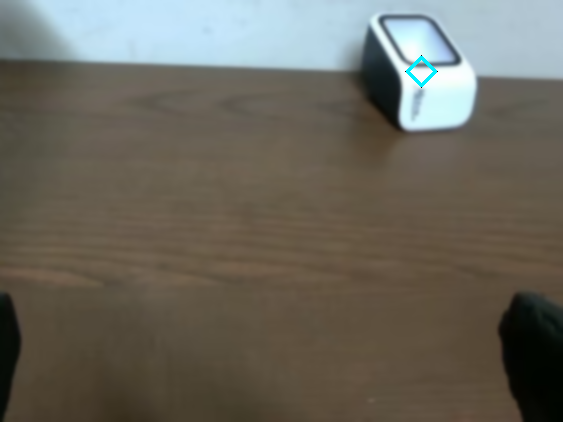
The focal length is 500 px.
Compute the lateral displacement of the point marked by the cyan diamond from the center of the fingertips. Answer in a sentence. It's 15.9 centimetres right.
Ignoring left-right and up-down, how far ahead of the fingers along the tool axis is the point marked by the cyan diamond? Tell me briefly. 39.7 centimetres from the fingertips.
